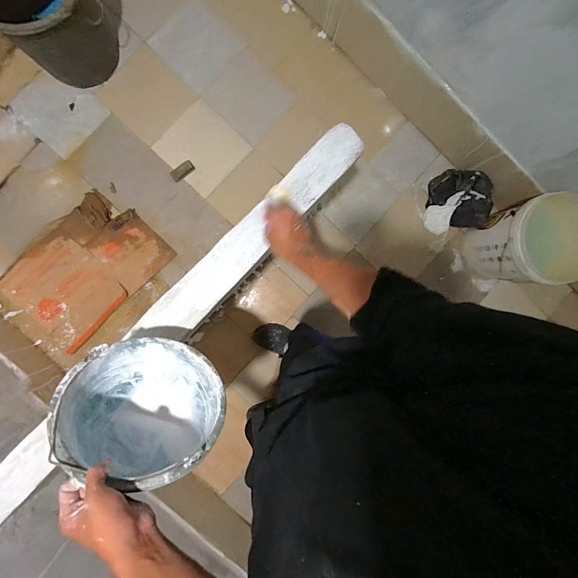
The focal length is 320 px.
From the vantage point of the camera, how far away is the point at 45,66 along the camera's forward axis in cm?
124.4

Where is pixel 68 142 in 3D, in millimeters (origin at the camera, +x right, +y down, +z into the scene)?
(-918, -611, 1333)

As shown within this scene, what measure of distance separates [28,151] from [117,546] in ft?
5.027

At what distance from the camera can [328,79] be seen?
56.42 inches

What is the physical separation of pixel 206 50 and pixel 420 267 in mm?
1289

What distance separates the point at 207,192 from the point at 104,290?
0.584 m

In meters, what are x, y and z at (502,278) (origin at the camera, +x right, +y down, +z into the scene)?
(0.921, -0.045, 1.381)

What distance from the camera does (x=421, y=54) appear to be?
1.219 meters

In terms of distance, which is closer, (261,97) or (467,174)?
(467,174)

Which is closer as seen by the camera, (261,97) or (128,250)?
(128,250)

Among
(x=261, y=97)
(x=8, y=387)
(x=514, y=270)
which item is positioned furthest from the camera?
(x=261, y=97)

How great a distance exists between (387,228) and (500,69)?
0.660 meters

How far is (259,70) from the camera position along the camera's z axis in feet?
4.677

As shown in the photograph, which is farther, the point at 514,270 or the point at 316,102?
the point at 316,102

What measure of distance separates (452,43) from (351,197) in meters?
0.600

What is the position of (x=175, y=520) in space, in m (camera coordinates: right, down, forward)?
(-0.399, 0.812, 1.122)

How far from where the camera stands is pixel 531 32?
92.1 centimetres

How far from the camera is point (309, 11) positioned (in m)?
1.375

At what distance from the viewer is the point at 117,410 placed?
2.055 ft

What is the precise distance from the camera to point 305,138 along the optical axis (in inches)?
53.08

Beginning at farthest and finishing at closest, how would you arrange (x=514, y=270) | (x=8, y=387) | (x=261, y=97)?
1. (x=261, y=97)
2. (x=514, y=270)
3. (x=8, y=387)

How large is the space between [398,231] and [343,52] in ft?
2.709

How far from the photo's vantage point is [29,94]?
4.176ft
